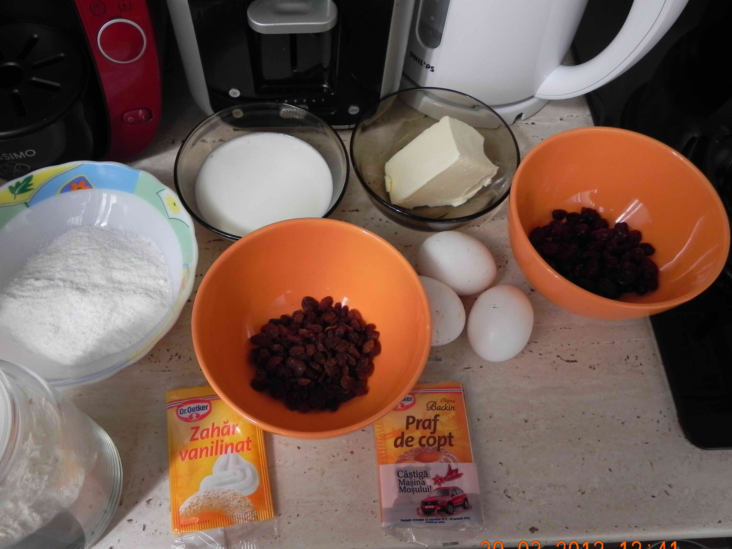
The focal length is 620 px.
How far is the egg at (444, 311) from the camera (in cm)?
43.5
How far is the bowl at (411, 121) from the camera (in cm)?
48.6
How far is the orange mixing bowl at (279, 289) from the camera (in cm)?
40.8
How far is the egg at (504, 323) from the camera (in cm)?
43.3
